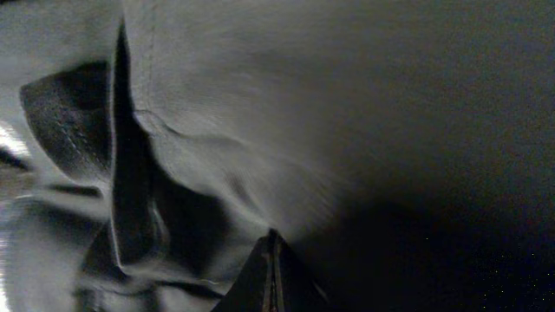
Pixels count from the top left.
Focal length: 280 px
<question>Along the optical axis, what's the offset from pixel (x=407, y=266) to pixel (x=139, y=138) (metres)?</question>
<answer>0.040 m, approximately.</answer>
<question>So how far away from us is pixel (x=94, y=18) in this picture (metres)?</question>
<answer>Close to 0.120 m.</answer>
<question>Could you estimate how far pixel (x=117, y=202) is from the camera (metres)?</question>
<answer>I'd estimate 0.120 m.</answer>
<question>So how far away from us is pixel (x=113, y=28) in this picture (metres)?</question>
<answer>The depth is 0.118 m.</answer>
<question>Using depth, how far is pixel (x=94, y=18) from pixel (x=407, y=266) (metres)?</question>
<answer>0.153 m or so.</answer>
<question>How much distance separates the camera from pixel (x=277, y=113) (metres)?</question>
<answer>Pixel (x=277, y=113) sits about 0.089 m away.</answer>
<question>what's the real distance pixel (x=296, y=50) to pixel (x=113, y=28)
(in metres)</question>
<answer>It's about 0.085 m.</answer>
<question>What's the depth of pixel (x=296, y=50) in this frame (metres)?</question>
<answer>The depth is 0.085 m.</answer>
